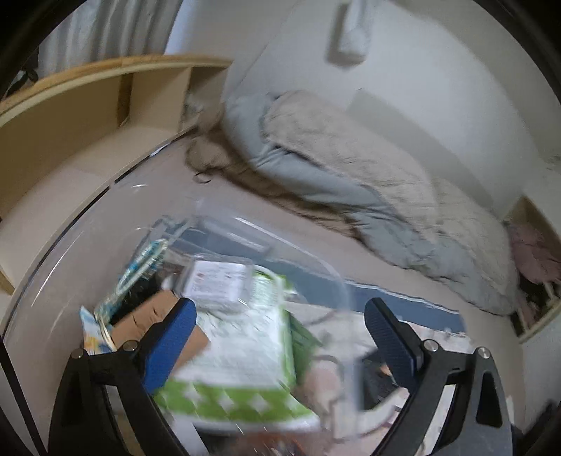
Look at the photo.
closer to viewer point 449,296 vs the green-and-white packet seen at 245,357: the green-and-white packet seen at 245,357
point 186,375 z-depth: 135 millimeters
closer to camera (point 127,328 vs point 155,337): point 155,337
